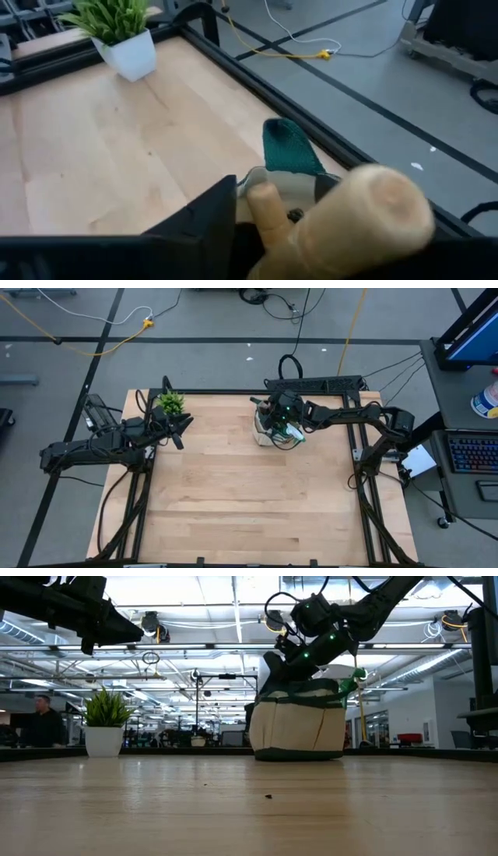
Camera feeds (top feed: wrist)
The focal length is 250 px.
In the wrist camera's image, what's the vertical gap between the black frame rail located at (x=229, y=67) and the gripper's pointing direction? Answer in cm. Return JSON. Positive means down.
=> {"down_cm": -2.5}
Would moving the gripper 50 centimetres in its pointing direction leave it still before the black frame rail located at (x=229, y=67)? Return JSON.
=> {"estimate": false}
Relative to my fingertips, how far to the side is the black frame rail located at (x=229, y=67)? Answer in cm. Return JSON. Positive means right.
=> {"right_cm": -4.6}
Where does the thinner wooden handle located at (x=263, y=206) sit laterally compared with the fingertips? Answer in cm. Return JSON. Count right as positive.
=> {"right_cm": -0.5}
The thinner wooden handle located at (x=263, y=206) is how far from the camera? Answer in cm. Return JSON.
=> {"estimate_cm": 10.7}
